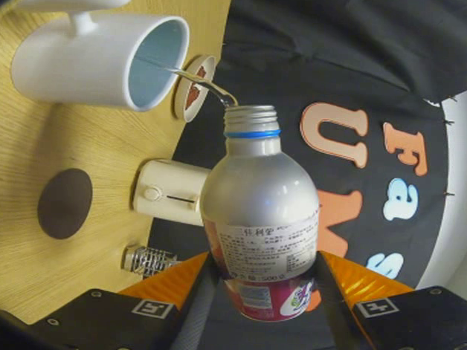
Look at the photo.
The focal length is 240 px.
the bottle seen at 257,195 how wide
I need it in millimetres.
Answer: approximately 57 millimetres
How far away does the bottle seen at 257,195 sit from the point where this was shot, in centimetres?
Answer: approximately 10.4 centimetres
